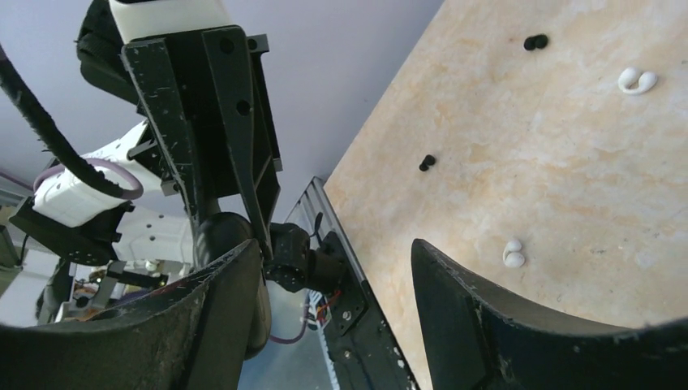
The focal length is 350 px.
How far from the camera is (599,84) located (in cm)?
35.1

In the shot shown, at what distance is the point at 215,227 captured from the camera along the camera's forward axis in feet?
0.496

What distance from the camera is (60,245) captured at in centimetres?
42.4

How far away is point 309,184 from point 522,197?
54.8 cm

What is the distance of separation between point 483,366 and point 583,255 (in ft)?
0.959

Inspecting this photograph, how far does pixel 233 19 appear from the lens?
2.076ft

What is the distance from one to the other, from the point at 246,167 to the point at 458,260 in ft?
1.020

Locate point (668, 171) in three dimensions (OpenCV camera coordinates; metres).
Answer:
(0.259, -0.020, 0.277)

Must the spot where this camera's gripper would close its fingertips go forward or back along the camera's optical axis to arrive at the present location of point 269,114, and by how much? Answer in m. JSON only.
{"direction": "forward", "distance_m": 0.070}

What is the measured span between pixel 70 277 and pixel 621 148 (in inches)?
33.40

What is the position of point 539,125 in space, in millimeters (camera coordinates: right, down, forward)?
(219, -80, 391)

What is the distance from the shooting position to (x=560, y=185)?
345 millimetres

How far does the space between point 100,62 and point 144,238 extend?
27.8cm

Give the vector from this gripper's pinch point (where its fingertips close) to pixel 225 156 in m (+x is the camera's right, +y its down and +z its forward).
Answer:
(-0.070, -0.046, 0.069)

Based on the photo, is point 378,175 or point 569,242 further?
point 378,175

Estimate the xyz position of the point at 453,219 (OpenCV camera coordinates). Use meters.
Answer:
(0.138, 0.028, 0.442)

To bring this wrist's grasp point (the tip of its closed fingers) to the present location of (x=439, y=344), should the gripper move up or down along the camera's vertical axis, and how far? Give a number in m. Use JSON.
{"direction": "down", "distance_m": 0.025}

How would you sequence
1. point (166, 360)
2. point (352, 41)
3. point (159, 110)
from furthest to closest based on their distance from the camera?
point (352, 41), point (159, 110), point (166, 360)

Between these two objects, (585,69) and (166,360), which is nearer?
(166,360)

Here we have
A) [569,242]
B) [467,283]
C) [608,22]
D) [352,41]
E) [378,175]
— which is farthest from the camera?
[352,41]

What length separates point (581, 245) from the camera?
12.17 inches

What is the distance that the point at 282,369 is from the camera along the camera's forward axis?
626 mm

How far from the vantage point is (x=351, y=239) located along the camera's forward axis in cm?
61.4

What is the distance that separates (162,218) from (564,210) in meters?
0.489

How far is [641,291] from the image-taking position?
0.263 metres

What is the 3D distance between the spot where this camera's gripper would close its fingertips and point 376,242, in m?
0.413

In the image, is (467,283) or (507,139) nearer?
(467,283)
